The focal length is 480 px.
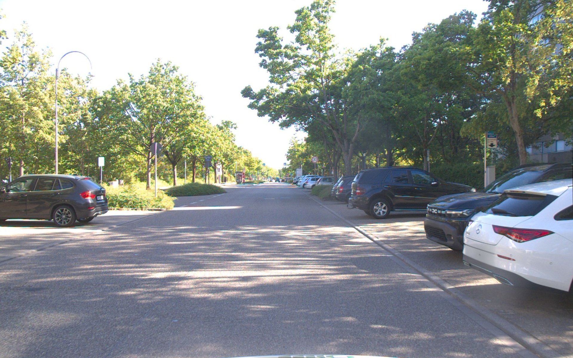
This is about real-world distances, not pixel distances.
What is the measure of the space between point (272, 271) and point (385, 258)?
2487 mm

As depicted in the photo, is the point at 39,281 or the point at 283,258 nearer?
the point at 39,281

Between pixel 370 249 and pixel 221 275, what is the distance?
3.86m

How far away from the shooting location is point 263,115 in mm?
32623

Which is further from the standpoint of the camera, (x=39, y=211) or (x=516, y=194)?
(x=39, y=211)

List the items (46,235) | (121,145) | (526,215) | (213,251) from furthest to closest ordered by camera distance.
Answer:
(121,145) → (46,235) → (213,251) → (526,215)

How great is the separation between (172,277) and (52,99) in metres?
25.6

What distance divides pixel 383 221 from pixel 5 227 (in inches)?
451

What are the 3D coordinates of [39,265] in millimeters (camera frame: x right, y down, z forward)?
(-4436, 1506, 8496)

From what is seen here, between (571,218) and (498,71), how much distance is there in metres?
12.9

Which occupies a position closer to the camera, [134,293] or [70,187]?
[134,293]

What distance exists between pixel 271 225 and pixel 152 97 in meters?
29.2

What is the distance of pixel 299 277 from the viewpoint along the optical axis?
730 cm

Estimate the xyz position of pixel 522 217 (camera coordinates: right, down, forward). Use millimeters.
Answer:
(2602, 442, 5427)

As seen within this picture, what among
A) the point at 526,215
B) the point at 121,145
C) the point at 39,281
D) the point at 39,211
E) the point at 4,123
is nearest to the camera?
the point at 526,215

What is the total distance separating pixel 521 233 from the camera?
527 centimetres

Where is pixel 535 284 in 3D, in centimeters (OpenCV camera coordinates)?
(262, 111, 516)

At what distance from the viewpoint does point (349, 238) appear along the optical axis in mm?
11885

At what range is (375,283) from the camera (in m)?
6.96

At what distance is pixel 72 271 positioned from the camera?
7.88 meters

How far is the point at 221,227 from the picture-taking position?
1441 cm

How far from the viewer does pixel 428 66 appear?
56.2 feet

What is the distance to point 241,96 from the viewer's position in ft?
102
